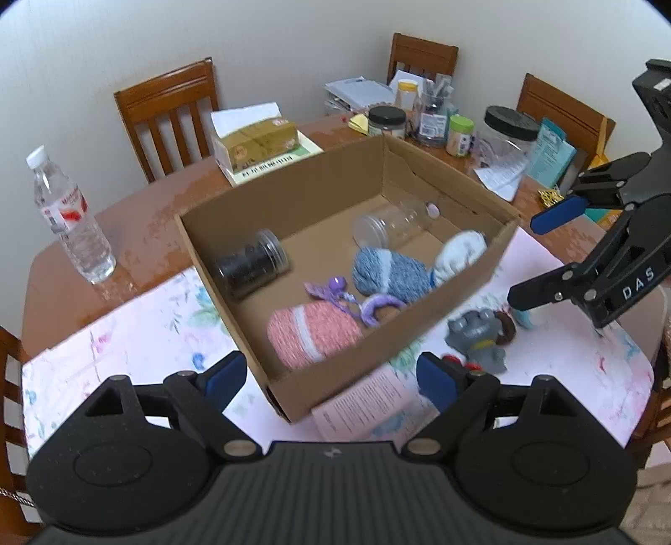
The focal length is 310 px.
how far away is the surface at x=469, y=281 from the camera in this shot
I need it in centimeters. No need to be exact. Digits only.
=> 27
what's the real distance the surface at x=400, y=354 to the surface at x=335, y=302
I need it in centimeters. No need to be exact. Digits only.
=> 8
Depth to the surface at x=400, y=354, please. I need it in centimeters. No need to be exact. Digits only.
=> 30
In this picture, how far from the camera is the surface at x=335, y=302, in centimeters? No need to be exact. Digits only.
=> 31
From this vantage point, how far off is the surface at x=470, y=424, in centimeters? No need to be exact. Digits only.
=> 7
